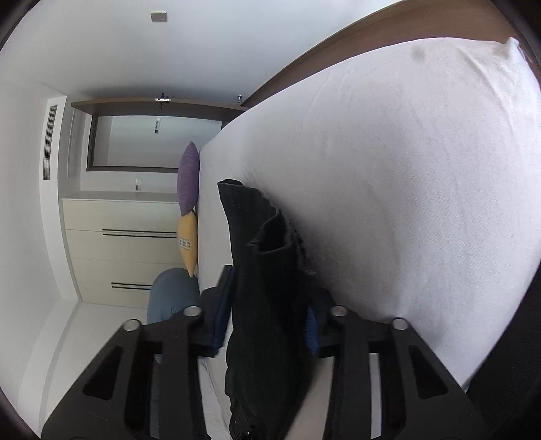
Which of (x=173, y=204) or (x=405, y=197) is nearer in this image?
(x=405, y=197)

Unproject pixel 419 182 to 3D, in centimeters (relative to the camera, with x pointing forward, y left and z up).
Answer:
(8.8, -7.9, 2.1)

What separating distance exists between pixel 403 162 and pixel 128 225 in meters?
2.94

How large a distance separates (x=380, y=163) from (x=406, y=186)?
0.97 inches

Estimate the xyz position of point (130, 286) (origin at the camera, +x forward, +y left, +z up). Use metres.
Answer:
(2.463, 2.011, -0.933)

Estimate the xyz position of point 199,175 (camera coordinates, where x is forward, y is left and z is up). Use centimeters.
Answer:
(107.7, 37.6, 25.4)

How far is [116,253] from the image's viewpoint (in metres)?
2.29

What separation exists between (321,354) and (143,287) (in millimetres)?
3218

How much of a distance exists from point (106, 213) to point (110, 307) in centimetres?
147.1

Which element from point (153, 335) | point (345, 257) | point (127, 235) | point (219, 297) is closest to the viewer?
point (153, 335)

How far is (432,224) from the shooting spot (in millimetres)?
80

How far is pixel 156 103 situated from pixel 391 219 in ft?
8.24

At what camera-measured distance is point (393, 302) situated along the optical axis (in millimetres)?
97

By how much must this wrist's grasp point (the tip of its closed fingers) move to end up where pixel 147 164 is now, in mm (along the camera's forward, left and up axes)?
(2766, 1967, 982)

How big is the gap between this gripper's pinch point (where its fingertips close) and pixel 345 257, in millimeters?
54

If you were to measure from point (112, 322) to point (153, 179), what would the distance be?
2.24m

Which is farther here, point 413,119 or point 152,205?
point 152,205

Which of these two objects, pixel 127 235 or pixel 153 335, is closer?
pixel 153 335

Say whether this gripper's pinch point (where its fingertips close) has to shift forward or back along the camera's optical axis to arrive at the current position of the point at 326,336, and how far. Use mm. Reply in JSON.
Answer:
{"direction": "back", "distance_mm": 55}

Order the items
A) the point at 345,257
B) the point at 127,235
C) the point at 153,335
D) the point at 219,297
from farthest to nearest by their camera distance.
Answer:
the point at 127,235, the point at 345,257, the point at 219,297, the point at 153,335

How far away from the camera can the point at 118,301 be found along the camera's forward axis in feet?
7.90

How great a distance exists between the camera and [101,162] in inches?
99.16

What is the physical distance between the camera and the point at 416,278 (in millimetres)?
85

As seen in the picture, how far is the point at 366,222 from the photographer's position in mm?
121

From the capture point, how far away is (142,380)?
0.164ft

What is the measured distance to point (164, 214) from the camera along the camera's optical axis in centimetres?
252.6

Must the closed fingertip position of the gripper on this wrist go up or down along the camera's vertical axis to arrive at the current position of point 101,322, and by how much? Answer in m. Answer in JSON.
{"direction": "down", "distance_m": 1.405}
